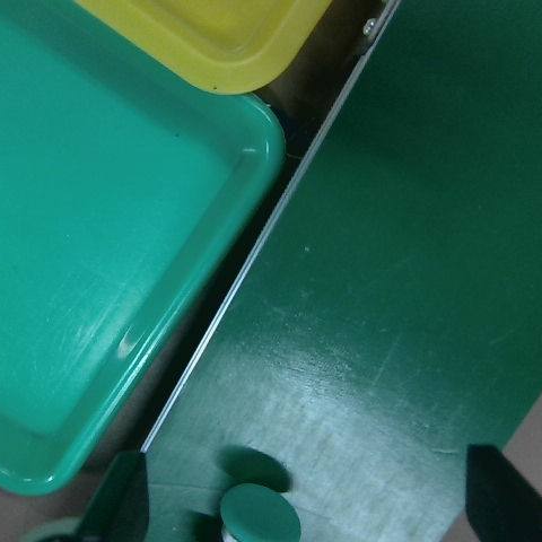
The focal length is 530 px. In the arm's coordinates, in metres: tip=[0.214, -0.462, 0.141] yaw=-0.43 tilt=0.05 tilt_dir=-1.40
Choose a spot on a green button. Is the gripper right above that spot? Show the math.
Green button: at (258, 514)
Going straight down, the gripper lands at: (285, 371)
Error right in the picture ≈ -0.015 m
Error up in the picture ≈ -0.066 m
Picture right, in the arm's axes = (cos(yaw), sin(yaw)) = (cos(-0.43), sin(-0.43)) = (0.909, -0.417)
Picture up, in the arm's axes = (-sin(yaw), cos(yaw)) = (0.417, 0.909)
Move = error right × picture right + error up × picture up = -0.015 × (0.909, -0.417) + (-0.066) × (0.417, 0.909) = (-0.041, -0.054) m
Target = tip + move = (0.214, -0.462) + (-0.041, -0.054) = (0.173, -0.516) m
Length of the move = √((-0.041)² + (-0.054)²) = 0.068 m
Lined up (within 0.02 m)? 0.068 ≥ 0.02, so no
